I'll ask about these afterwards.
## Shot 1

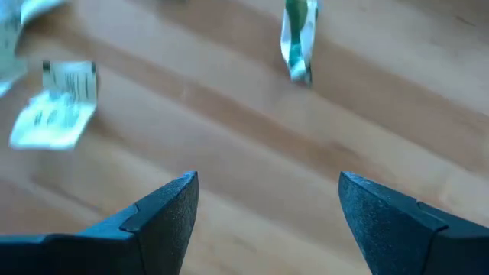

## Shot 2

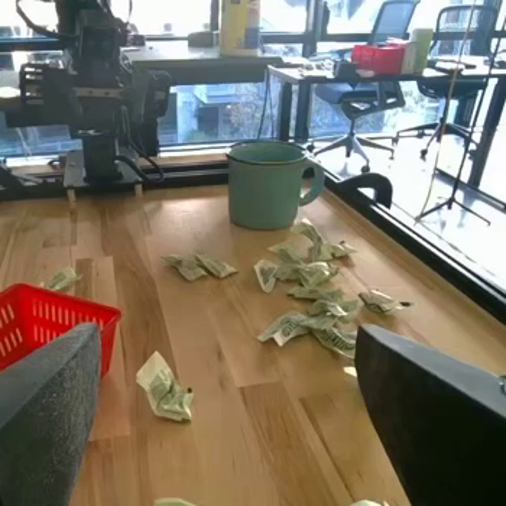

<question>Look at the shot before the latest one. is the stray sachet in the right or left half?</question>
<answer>Left</answer>
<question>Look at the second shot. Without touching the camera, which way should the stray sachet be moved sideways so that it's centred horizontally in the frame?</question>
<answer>Right</answer>
